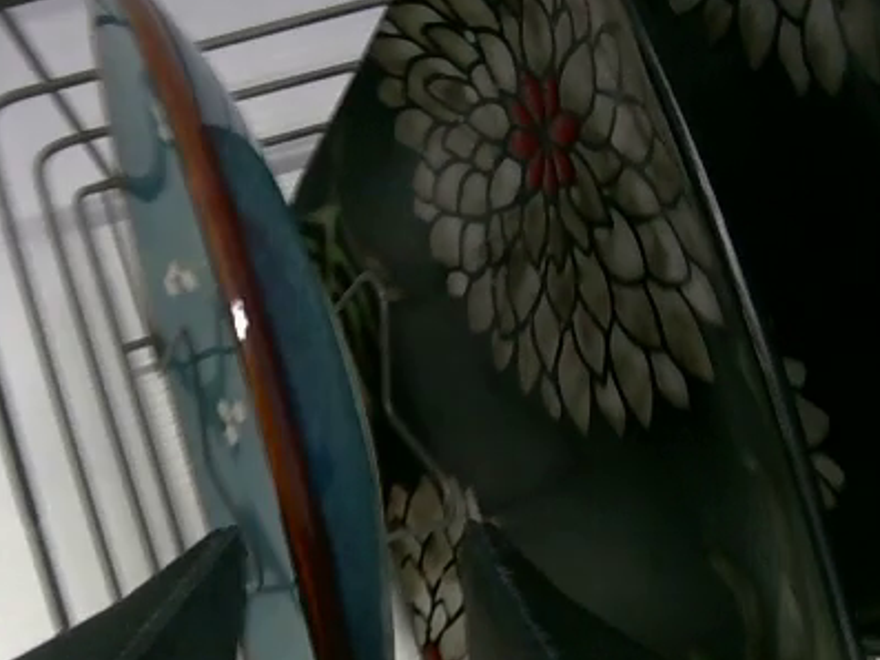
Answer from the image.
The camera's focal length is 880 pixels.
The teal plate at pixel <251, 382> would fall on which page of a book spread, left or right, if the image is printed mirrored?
right
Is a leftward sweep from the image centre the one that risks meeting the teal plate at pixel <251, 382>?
yes
